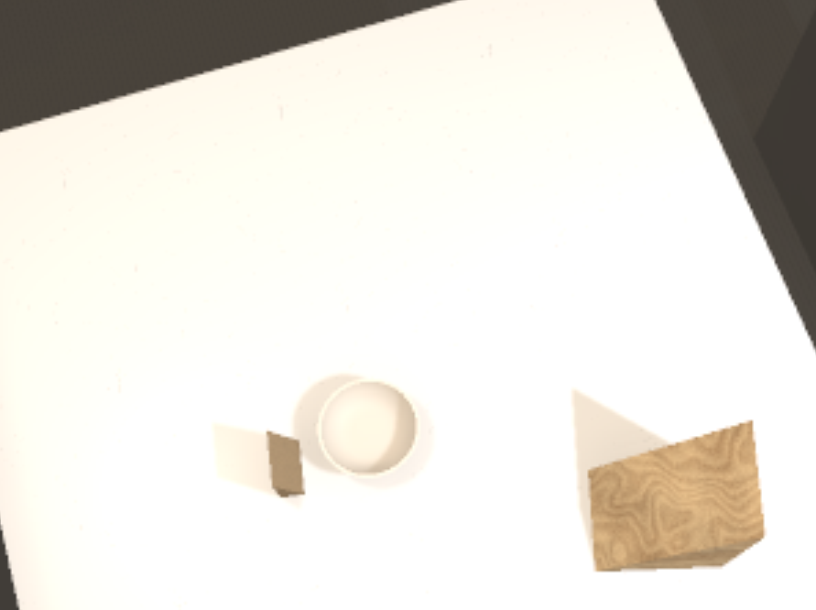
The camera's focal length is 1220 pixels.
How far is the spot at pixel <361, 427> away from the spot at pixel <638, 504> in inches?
approx. 10.4 inches
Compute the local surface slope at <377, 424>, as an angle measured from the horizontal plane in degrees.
approx. 1°
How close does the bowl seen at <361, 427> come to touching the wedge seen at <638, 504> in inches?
approx. 6.3 inches
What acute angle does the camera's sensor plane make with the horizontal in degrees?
approx. 20°
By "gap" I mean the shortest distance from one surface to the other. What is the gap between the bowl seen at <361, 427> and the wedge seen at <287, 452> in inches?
approx. 1.1 inches
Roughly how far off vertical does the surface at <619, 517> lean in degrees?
approx. 34°
